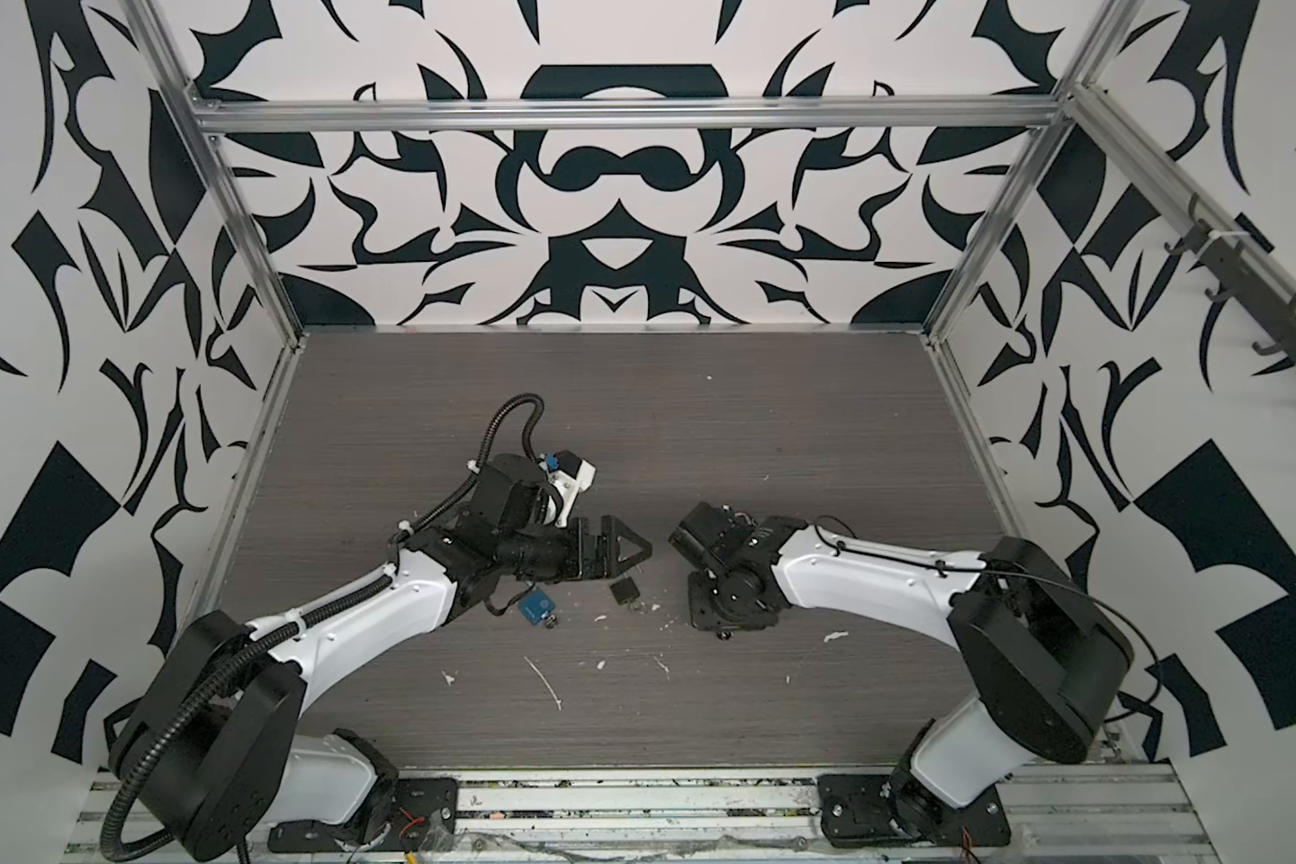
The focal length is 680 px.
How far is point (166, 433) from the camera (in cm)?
92.1
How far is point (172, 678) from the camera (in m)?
0.45
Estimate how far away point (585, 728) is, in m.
0.82
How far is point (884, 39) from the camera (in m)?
0.91
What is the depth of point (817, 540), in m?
0.63
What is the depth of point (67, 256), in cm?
74.4
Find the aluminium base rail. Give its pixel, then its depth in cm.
(496, 814), 76.7 cm
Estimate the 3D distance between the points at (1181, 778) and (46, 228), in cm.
139.6
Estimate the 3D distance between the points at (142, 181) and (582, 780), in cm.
92.2
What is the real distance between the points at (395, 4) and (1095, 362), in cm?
101.6
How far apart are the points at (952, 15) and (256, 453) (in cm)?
119.6
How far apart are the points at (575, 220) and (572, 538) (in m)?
0.58
